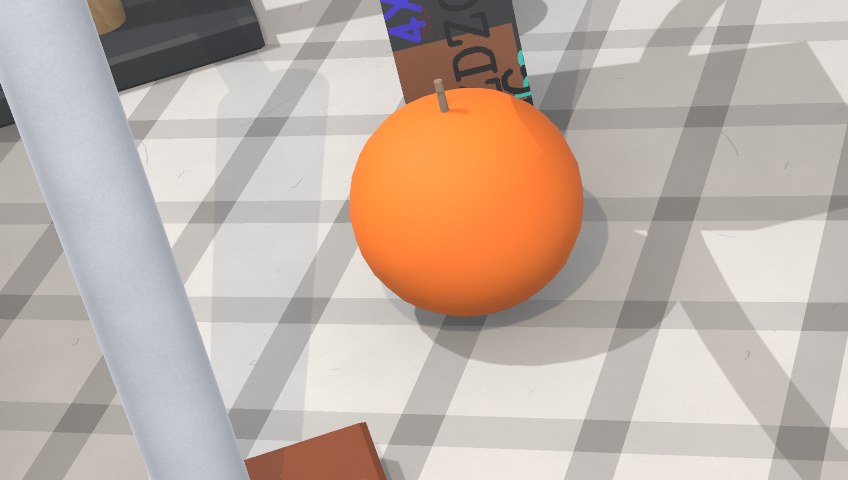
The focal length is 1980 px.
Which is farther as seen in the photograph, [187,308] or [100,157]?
[187,308]

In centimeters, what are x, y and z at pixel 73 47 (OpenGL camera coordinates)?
(-7.4, 4.1, -41.8)

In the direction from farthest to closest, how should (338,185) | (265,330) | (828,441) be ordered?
(338,185) → (265,330) → (828,441)

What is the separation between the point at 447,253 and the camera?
56.7 centimetres

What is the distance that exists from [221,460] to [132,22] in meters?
0.35

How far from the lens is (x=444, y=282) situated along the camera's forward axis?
0.57 m

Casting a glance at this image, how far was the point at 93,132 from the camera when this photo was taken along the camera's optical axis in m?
0.43

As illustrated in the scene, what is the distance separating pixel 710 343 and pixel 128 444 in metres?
0.17

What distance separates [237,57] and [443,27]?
0.621 feet

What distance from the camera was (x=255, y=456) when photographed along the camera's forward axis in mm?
547

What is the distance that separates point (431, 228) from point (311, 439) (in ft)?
0.23

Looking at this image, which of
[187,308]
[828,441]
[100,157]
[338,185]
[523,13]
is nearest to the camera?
[100,157]

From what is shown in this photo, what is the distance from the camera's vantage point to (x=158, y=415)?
1.541 ft

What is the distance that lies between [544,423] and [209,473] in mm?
114

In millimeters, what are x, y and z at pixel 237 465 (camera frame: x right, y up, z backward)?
(-46, -56, -489)

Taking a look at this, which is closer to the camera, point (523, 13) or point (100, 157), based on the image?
point (100, 157)

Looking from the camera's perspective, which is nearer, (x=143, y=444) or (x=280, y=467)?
(x=143, y=444)

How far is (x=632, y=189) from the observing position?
645 mm

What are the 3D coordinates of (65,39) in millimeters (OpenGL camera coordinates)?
(-75, 42, -416)

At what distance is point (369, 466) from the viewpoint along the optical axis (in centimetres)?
53.3

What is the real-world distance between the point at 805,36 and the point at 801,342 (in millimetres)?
175

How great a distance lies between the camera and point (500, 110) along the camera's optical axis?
22.81 inches

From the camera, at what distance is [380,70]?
74.7 centimetres
